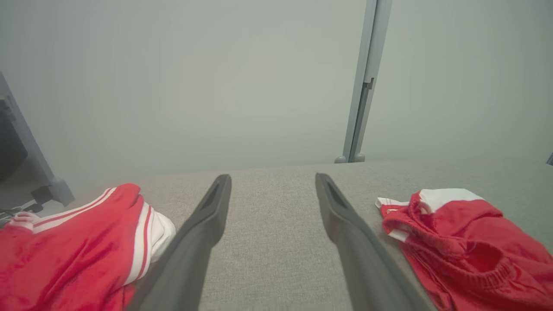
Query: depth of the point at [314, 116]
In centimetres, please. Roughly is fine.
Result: 67 cm
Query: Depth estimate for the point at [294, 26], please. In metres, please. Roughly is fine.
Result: 0.55 m
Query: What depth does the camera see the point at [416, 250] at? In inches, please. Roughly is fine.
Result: 9 in
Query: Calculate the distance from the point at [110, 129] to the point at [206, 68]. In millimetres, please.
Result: 333 mm
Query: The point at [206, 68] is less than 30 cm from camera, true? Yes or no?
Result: No
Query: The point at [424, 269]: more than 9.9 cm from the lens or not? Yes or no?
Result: Yes
